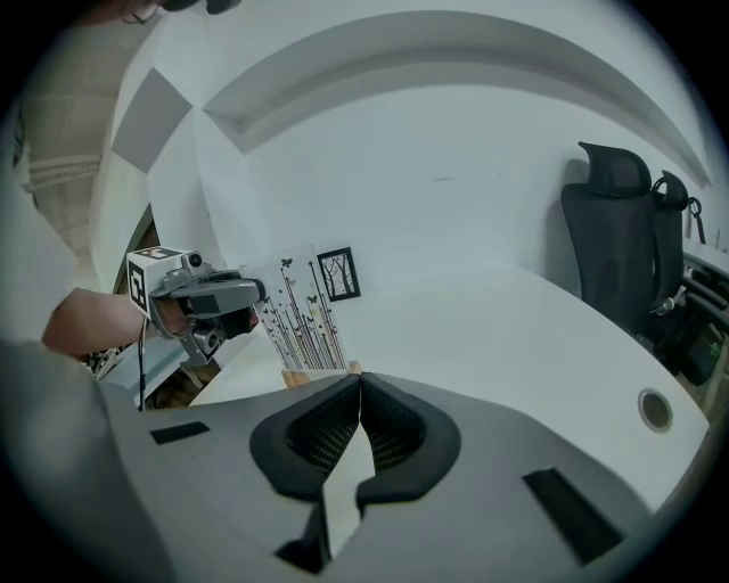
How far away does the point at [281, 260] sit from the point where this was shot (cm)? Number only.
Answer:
14.1
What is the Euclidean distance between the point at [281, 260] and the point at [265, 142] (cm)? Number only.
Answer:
58.0
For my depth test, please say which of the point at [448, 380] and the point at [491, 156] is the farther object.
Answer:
point at [491, 156]
